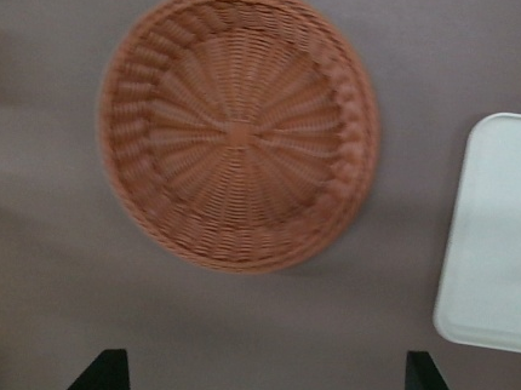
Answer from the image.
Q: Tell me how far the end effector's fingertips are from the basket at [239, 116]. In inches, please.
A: 15.2 in
